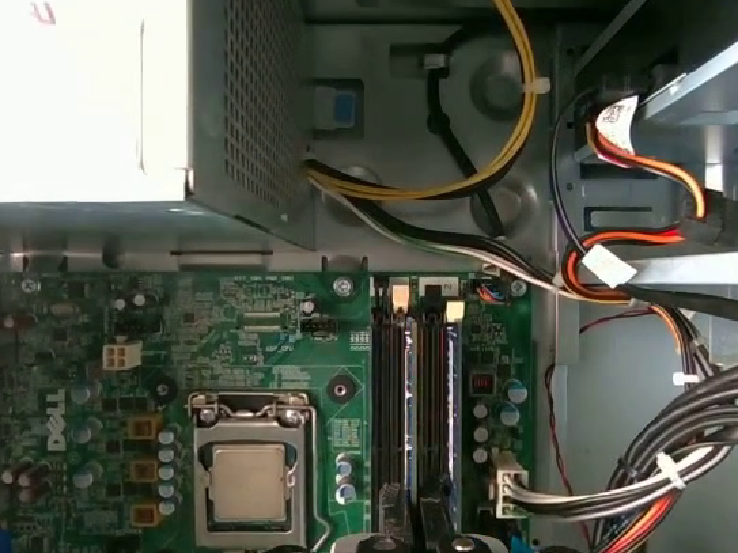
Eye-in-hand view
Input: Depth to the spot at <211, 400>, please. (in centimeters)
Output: Approximately 22.3 centimeters
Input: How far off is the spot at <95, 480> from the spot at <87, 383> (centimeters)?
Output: Approximately 4.1 centimeters
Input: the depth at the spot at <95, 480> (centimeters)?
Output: Approximately 22.5 centimeters
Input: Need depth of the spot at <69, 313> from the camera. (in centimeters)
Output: Approximately 22.7 centimeters
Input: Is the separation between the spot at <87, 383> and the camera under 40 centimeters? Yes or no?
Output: Yes
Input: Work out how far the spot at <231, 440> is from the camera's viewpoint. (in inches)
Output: Approximately 8.7 inches
